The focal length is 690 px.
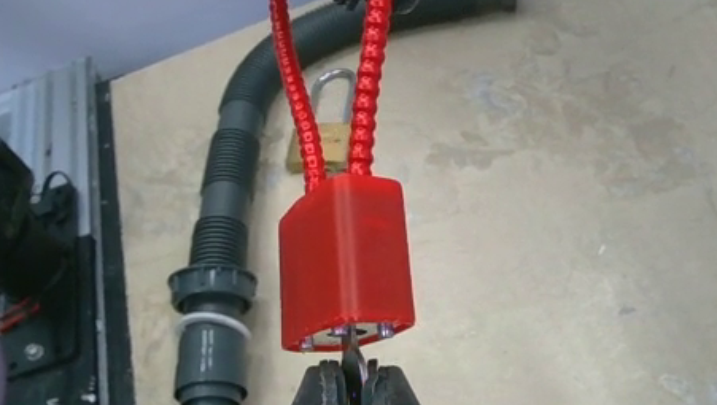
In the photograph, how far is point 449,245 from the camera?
0.553 meters

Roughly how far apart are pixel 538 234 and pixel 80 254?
0.404m

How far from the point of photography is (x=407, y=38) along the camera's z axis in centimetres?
71.2

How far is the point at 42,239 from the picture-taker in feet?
1.944

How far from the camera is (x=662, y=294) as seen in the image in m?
0.484

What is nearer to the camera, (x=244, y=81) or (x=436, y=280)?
(x=436, y=280)

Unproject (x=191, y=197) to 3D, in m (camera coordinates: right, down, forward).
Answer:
(-0.157, -0.004, 0.654)

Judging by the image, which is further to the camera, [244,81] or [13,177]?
[244,81]

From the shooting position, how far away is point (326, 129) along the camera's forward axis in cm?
64.5

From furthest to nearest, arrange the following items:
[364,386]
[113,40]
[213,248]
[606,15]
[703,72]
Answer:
1. [113,40]
2. [606,15]
3. [703,72]
4. [213,248]
5. [364,386]

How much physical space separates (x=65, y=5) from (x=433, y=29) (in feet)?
1.314

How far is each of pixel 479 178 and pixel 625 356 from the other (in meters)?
0.191

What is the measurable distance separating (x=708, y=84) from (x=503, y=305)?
27.1cm

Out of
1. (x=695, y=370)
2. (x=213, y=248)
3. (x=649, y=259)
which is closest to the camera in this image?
(x=695, y=370)

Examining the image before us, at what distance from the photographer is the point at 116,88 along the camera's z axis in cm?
78.2

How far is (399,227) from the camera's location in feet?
0.457

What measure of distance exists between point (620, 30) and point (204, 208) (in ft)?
1.357

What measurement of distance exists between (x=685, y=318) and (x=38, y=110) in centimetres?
68.9

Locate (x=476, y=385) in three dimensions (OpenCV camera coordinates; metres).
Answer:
(0.082, 0.128, 0.478)

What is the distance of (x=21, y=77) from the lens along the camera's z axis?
0.815 meters

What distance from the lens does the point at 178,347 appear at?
0.506 meters

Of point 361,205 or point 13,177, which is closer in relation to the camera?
point 361,205

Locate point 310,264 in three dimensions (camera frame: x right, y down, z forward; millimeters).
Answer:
(-10, 13, 140)
